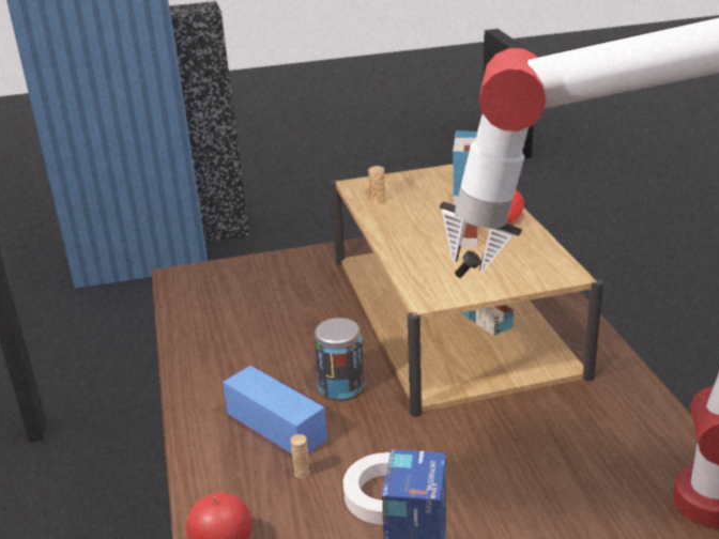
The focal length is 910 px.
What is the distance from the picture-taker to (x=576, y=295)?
1.690 metres

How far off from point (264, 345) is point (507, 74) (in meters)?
0.797

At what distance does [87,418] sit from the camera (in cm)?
263.6

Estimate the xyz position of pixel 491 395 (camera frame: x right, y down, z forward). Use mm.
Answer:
(208, 198, 1434)

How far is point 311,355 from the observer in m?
1.564

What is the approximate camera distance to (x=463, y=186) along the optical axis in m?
1.042

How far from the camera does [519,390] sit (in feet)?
4.738

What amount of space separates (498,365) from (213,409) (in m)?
0.465

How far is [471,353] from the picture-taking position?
1.527 metres

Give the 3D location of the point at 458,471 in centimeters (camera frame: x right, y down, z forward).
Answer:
(14.1, 28.7, 129.3)

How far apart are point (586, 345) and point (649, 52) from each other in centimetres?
61.5

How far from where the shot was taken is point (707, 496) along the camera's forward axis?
46.21 inches

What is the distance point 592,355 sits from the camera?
1.435 m

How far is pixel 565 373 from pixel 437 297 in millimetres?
269

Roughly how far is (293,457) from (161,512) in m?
1.136

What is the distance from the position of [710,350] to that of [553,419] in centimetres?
159.5

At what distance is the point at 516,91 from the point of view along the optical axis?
957 millimetres

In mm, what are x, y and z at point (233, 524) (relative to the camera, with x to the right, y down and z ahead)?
(-157, 318, 1139)
